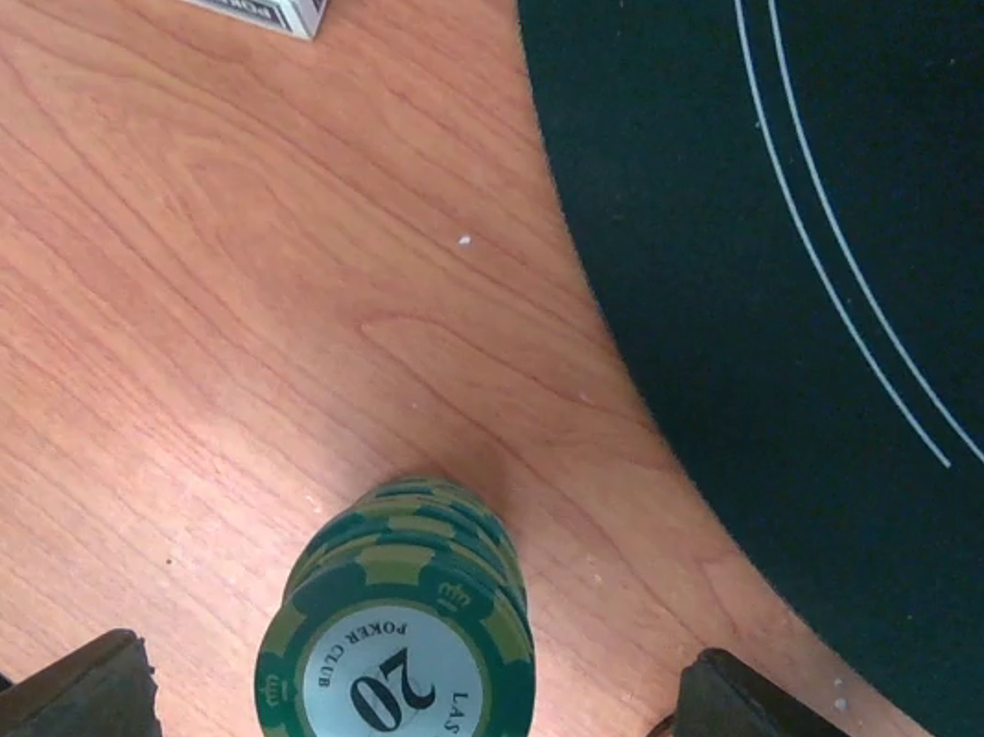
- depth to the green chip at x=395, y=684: 0.10 meters
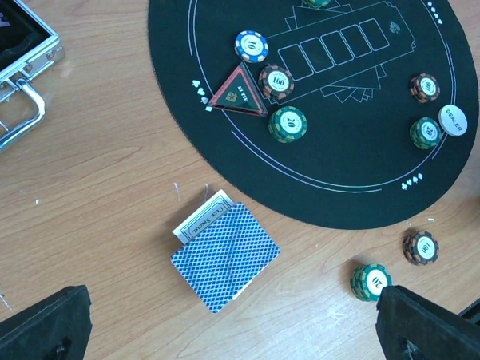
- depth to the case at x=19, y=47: 0.28 meters
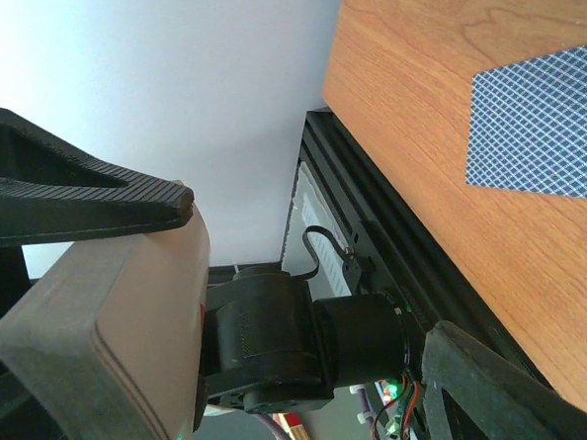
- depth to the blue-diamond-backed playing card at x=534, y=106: 0.18 meters
